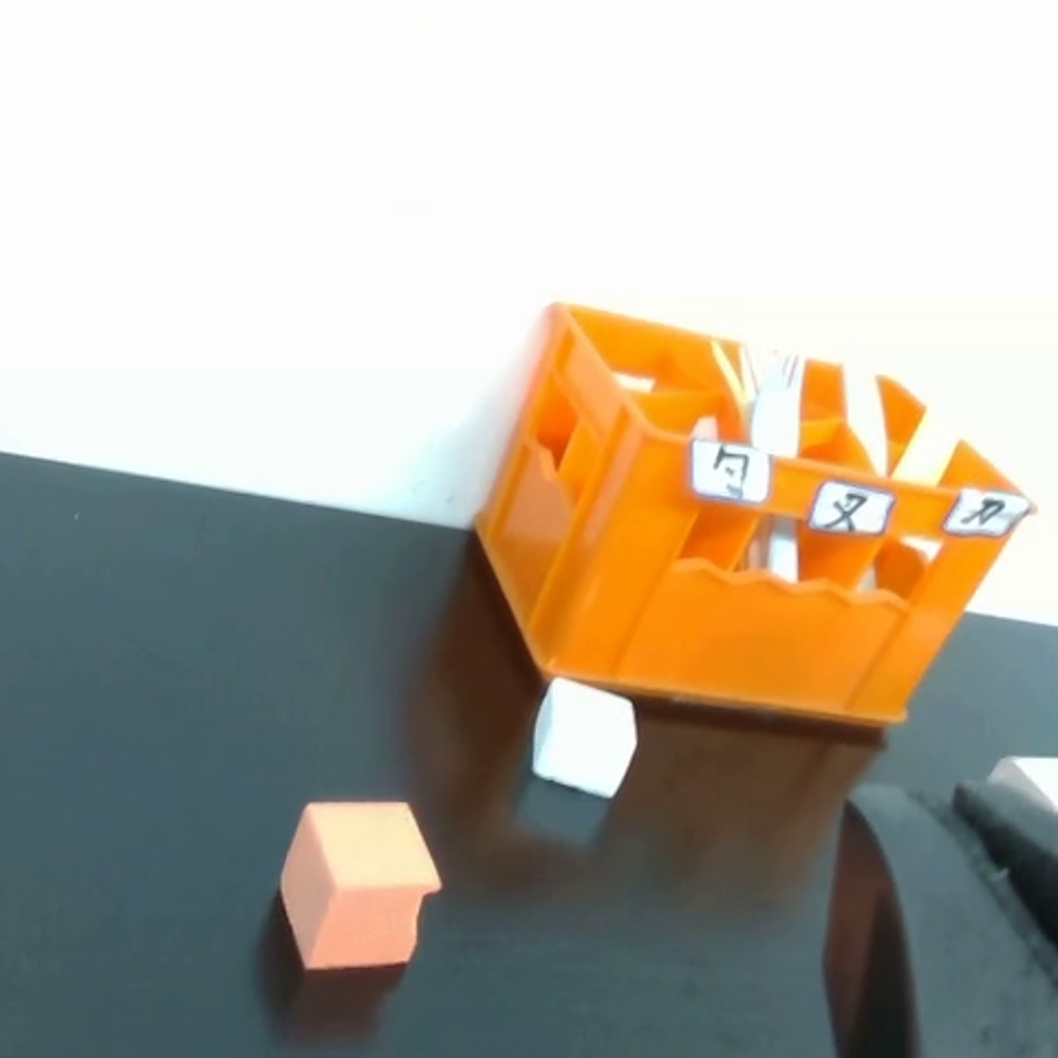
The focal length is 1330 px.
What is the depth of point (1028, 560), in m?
0.810
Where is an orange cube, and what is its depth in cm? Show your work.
Pixel: (358, 871)
Opposite edges: (360, 803), (360, 966)
Size in the image = 966 − 803 = 163 px
True size ≈ 5.1 cm
Distance = focal length × true size ÷ size in the image = 1330 × 5.1 ÷ 163 = 41.6 cm
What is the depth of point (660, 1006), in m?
0.456
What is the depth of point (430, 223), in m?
0.612
